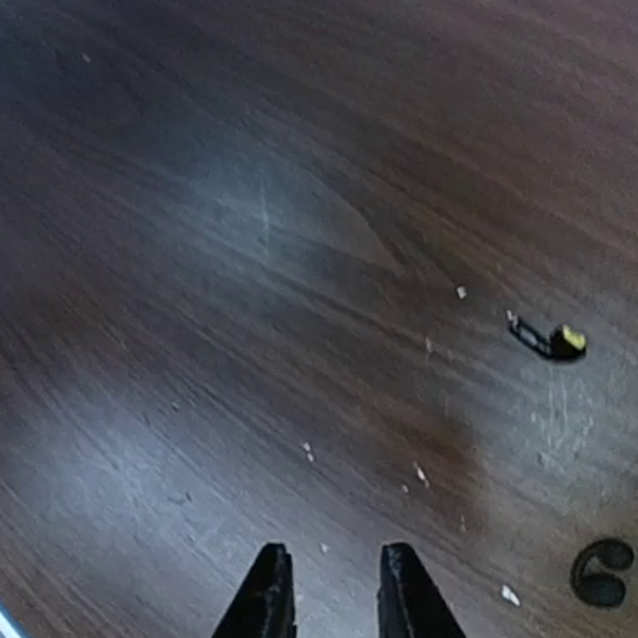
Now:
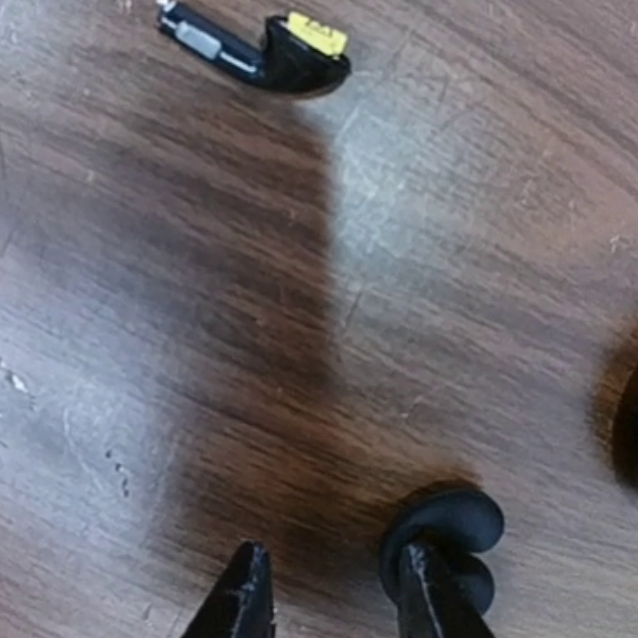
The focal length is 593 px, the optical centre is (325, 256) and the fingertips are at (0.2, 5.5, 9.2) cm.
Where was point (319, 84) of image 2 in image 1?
[573, 358]
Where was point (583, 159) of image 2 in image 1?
out of view
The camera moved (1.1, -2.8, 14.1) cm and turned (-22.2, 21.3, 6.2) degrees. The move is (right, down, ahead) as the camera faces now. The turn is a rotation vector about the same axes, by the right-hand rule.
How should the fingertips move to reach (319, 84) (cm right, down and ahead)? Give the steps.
In image 1: (573, 358)
Lens distortion: too large to triangulate
Depth ~ 8.8 cm
Right of the camera = (x - centre x) * depth / focal length = (319 - 325) * 8.8 / 593 = -0.1 cm
Down from the camera = (y - centre y) * depth / focal length = (84 - 256) * 8.8 / 593 = -2.6 cm
From the fingertips = (right, down, depth) - fingertips = (-0.1, -2.6, 8.8) - (0.2, 5.5, 9.2) = (-0.3, -8.1, -0.4) cm
Would the fingertips close on that exact spot? no
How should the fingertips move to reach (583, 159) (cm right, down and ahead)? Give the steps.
In image 1: out of view, so can't triangulate
Depth ~ 9.9 cm
Right of the camera ~ 4.6 cm
Down from the camera ~ -1.7 cm
From the fingertips = (right, down, depth) - fingertips = (4.6, -1.7, 9.9) - (0.2, 5.5, 9.2) = (4.4, -7.2, 0.7) cm
Would the fingertips close on that exact spot? no
